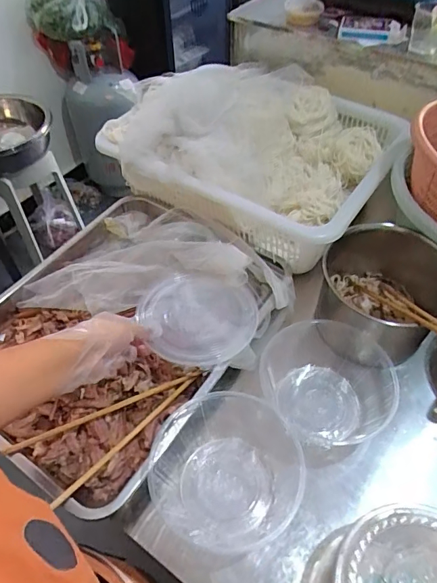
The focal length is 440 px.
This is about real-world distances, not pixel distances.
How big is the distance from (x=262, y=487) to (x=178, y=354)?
0.185m

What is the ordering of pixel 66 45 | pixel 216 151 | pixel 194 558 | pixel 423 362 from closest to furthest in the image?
pixel 194 558
pixel 423 362
pixel 216 151
pixel 66 45

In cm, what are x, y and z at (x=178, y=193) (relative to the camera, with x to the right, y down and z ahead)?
(-6.6, -16.3, 72.4)

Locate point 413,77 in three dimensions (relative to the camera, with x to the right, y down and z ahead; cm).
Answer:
(35.3, -38.7, 79.0)

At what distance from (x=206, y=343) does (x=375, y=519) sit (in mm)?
274

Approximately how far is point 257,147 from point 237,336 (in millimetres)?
344

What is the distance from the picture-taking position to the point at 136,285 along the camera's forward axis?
64.5 cm

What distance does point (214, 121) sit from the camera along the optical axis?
0.728 meters

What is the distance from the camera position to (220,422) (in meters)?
0.561

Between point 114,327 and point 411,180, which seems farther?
point 411,180

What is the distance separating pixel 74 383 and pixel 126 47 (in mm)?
2296

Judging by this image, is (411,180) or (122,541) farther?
(411,180)

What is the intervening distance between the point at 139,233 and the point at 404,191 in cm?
44.0

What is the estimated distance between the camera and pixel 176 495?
0.503 metres

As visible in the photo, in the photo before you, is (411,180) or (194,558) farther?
(411,180)

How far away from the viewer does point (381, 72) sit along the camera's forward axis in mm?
813

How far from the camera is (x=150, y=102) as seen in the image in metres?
0.801

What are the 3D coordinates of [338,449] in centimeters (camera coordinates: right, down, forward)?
(15.0, 19.7, 54.5)

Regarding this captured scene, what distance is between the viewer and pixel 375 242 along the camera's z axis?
609 millimetres

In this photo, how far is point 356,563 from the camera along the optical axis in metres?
0.403

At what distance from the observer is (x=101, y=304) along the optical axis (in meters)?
0.619

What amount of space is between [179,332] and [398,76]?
2.061ft

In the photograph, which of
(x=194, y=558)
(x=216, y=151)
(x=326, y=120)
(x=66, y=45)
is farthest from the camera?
(x=66, y=45)
